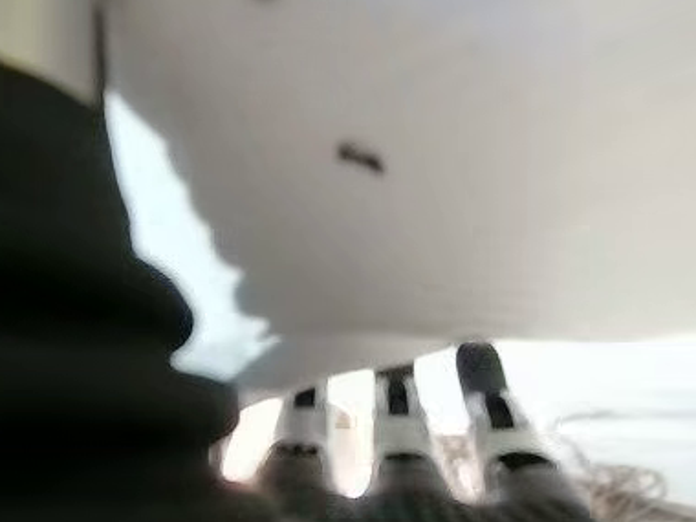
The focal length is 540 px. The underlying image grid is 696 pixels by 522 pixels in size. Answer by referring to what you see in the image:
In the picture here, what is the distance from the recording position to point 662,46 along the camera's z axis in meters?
0.204

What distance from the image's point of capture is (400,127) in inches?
9.17

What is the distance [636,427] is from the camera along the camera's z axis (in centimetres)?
65.1

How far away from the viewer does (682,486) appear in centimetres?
72.6

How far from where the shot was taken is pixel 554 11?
0.205 metres

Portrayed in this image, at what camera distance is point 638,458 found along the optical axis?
0.721 metres

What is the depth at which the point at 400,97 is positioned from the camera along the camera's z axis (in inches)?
8.95
